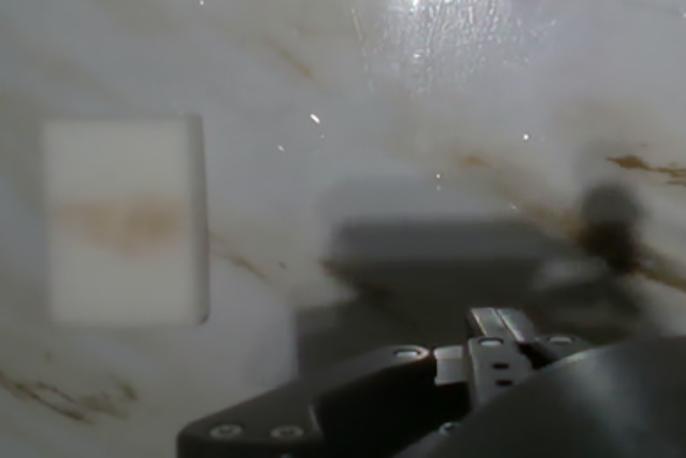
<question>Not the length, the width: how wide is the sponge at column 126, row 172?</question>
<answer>Roughly 2.8 inches.</answer>
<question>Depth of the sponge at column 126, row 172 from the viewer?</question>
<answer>Roughly 14.3 inches from the viewpoint.</answer>
